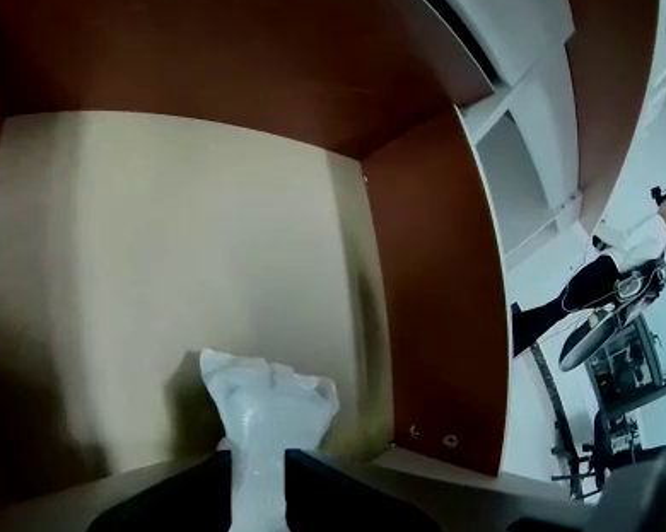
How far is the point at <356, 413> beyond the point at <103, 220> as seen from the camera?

Roughly 8.8 centimeters.

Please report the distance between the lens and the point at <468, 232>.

Roughly 19.2 centimeters.

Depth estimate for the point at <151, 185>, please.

Close to 12.7 centimeters.

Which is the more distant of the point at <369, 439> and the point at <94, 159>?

Farther: the point at <369, 439>

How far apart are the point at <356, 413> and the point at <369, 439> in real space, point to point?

Around 3.4 centimeters.

